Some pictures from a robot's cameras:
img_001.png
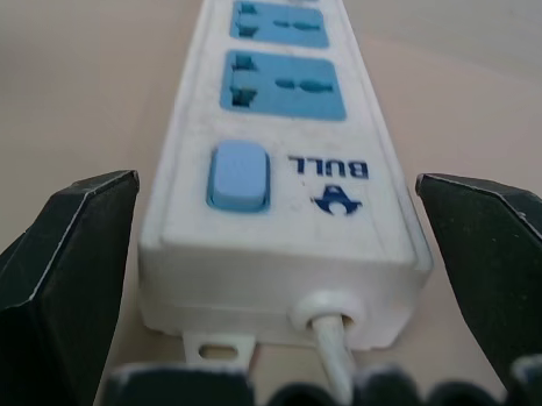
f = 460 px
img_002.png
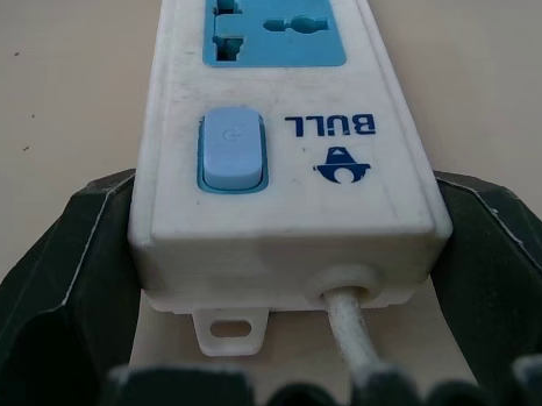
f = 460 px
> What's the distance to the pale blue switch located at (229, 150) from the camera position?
~8.0 cm
